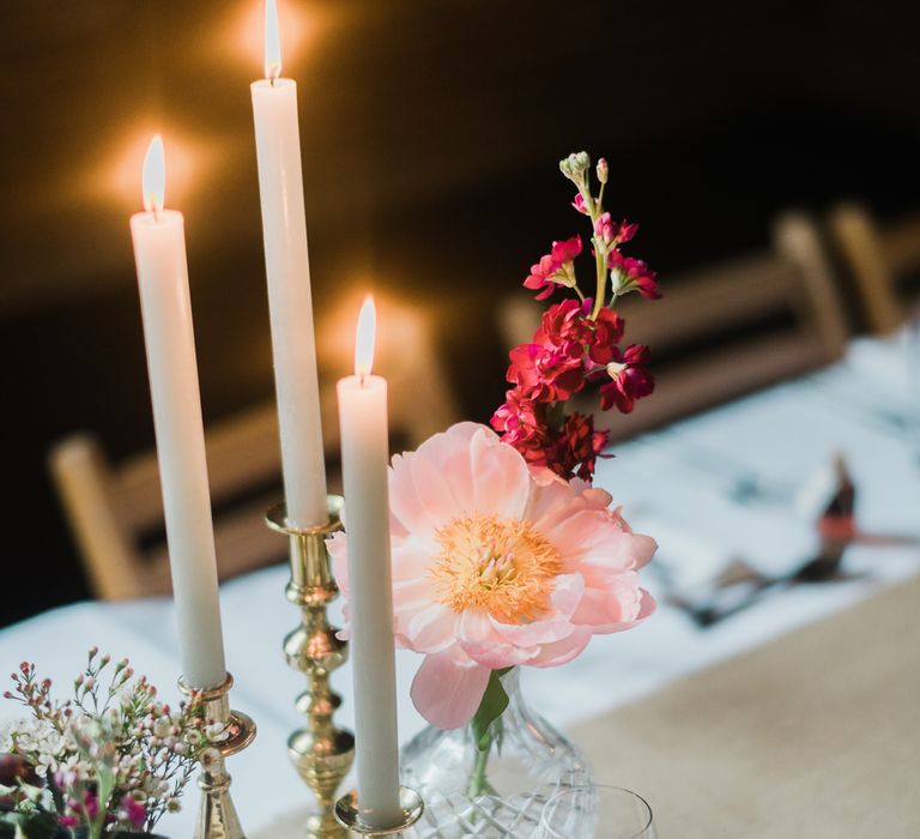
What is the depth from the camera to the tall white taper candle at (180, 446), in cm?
130.1
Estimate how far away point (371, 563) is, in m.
1.237
